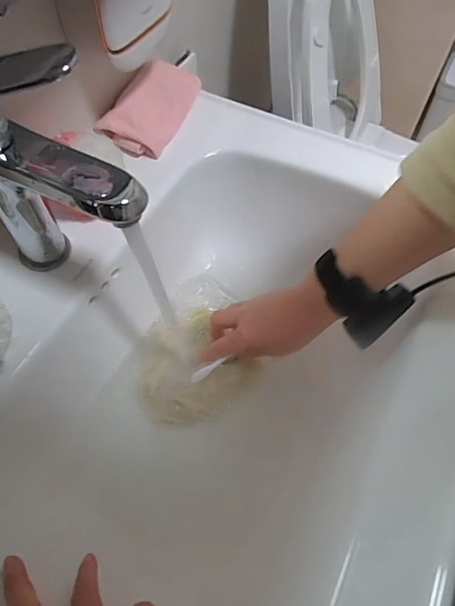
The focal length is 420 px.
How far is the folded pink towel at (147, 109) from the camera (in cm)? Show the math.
Endpoints: (182, 68), (121, 150)
Actual size ≈ 12.3 cm
Apparent size = √((182 - 121)² + (150 - 68)²) = 102 px
Distance from the camera = focal length · actual size / apparent size = 420 · 12.3 / 102 = 50.6 cm
